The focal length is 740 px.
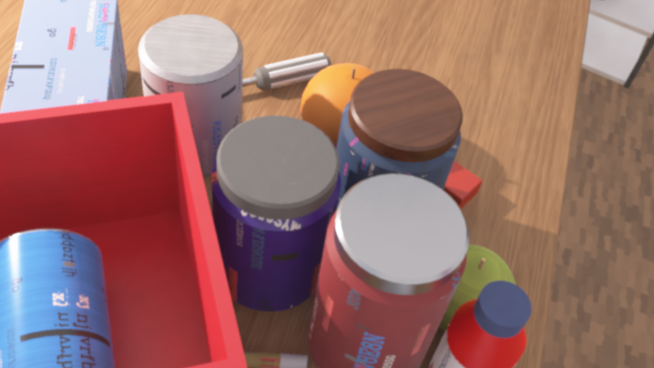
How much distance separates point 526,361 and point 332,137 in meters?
0.222

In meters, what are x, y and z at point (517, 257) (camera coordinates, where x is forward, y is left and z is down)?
(0.579, -0.150, 0.058)

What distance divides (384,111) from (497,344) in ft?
0.532

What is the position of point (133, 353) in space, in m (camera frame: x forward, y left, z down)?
(0.493, 0.128, 0.113)

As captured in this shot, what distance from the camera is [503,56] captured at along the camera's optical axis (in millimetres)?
732

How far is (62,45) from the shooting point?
22.16 inches

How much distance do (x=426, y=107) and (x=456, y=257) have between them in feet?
0.420

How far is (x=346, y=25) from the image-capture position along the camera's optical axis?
0.735m

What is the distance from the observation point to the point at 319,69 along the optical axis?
668 millimetres

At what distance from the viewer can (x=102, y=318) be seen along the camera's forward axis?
451mm

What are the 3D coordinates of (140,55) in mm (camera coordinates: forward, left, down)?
(523, 131, -91)

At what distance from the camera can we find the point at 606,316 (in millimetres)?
1635

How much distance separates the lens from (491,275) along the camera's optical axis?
0.494 m

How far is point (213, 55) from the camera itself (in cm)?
52.6

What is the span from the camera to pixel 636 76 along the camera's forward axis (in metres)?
2.166

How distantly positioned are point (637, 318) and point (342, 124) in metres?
1.373

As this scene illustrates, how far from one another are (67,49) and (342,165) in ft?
0.754
